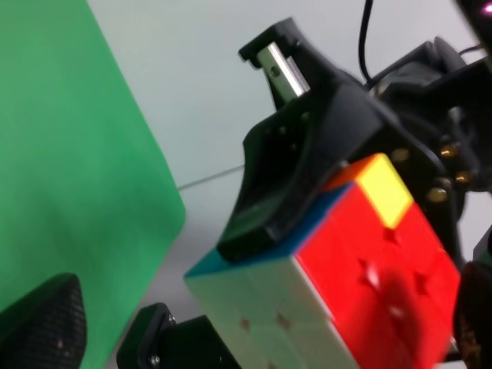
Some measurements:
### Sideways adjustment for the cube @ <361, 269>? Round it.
right 3 cm

